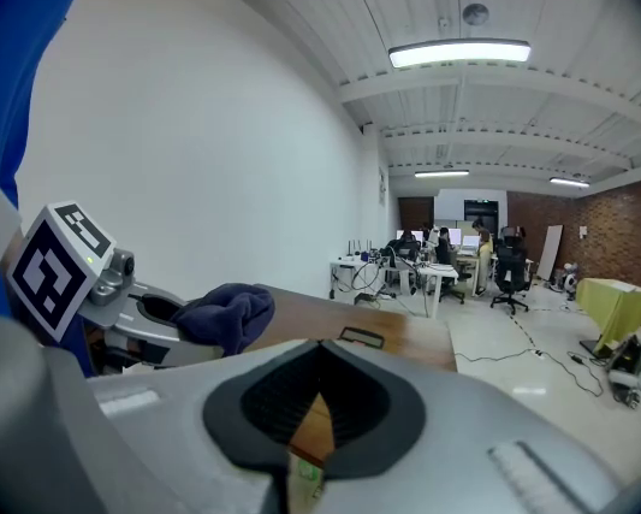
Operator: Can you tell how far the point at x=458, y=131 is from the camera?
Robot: 262.6 centimetres.
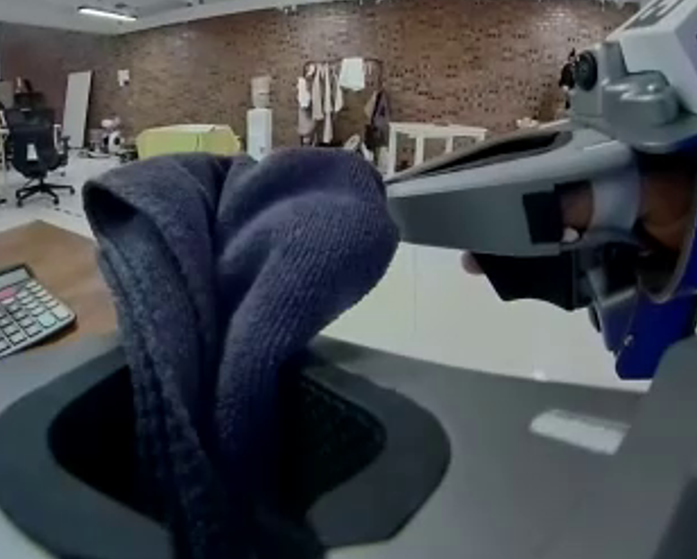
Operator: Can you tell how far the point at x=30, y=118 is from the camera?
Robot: 190.5 centimetres.
